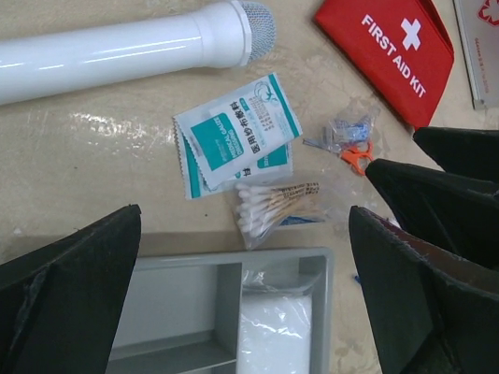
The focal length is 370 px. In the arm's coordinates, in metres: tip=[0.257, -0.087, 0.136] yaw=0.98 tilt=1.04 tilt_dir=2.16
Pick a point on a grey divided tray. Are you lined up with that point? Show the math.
Grey divided tray: at (179, 318)
Where the gripper would land if lowered vertically: (152, 199)
Error right in the picture ≈ 0.022 m
Error up in the picture ≈ -0.085 m
Picture right, in the arm's axes = (cos(yaw), sin(yaw)) = (cos(0.98), sin(0.98)) = (0.557, 0.830)
Picture up, in the arm's axes = (-sin(yaw), cos(yaw)) = (-0.830, 0.557)
Move = error right × picture right + error up × picture up = 0.022 × (0.557, 0.830) + (-0.085) × (-0.830, 0.557) = (0.083, -0.029) m
Goal = tip + move = (0.257, -0.087) + (0.083, -0.029) = (0.340, -0.116) m
Distance to move = √(0.083² + (-0.029)²) = 0.088 m
Lined up (within 0.02 m)? 0.088 ≥ 0.02, so no
